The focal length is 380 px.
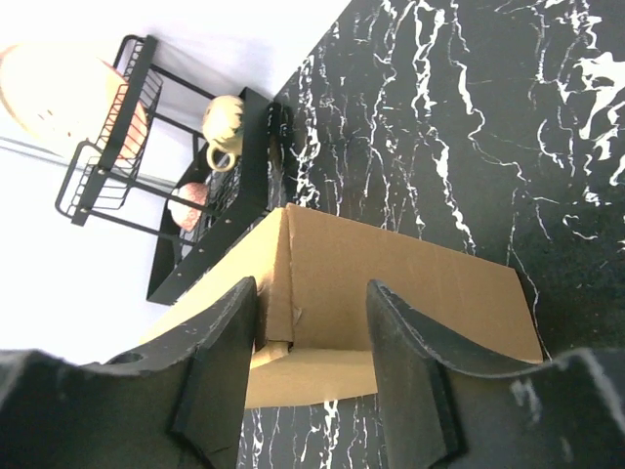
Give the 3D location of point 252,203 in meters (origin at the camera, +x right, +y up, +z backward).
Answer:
(-0.094, 0.051, -0.564)

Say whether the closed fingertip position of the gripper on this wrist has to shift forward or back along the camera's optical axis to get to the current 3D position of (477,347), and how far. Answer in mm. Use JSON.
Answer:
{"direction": "back", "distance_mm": 67}

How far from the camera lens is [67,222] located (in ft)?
2.713

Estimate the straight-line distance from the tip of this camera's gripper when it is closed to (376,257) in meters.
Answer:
0.042

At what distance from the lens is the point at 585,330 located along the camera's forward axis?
0.709 feet

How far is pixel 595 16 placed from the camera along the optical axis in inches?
9.92

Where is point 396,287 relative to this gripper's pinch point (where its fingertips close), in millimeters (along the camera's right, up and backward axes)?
(39, -3, -28)

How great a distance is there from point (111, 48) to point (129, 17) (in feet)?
0.244

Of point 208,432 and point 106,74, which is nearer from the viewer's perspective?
point 208,432

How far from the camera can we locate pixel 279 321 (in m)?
0.134

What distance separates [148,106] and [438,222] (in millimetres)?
586

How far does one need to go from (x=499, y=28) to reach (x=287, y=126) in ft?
1.222

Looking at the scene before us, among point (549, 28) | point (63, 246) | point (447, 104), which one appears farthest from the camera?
point (63, 246)

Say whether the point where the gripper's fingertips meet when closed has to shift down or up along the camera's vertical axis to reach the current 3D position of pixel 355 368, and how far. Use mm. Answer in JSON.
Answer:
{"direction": "down", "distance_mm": 41}

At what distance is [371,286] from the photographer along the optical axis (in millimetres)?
137

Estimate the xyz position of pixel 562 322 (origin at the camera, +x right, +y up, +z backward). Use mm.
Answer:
(147, -50, -227)

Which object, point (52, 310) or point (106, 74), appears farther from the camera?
point (52, 310)

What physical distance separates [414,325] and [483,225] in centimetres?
21.8

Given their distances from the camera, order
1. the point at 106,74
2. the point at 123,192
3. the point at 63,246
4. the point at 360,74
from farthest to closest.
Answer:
1. the point at 63,246
2. the point at 123,192
3. the point at 106,74
4. the point at 360,74

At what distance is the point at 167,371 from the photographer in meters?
0.063

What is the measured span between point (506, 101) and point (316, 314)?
250 millimetres

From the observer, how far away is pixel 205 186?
86.6 centimetres

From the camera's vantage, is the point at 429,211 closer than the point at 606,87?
No

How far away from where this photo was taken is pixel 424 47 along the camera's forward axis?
38.8 cm

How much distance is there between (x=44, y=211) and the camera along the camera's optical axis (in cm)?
80.9

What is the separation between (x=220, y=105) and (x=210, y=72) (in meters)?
0.067

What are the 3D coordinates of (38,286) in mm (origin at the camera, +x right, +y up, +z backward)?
(-554, -96, -753)
